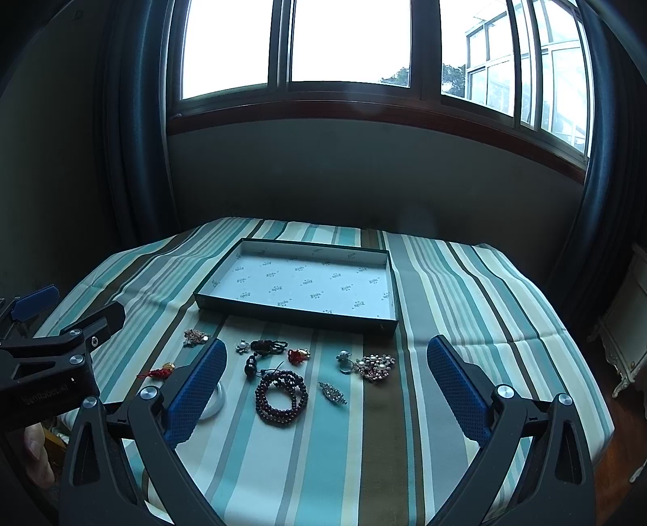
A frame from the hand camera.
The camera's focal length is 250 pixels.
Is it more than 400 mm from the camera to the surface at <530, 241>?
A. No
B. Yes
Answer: B
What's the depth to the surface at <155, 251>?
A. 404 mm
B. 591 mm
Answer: B
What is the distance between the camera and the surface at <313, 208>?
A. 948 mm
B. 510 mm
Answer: A
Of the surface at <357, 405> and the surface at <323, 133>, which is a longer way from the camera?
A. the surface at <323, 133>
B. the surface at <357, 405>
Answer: A
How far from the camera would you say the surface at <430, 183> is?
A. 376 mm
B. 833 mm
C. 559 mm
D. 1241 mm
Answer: B
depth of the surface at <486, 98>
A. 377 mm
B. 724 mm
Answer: B
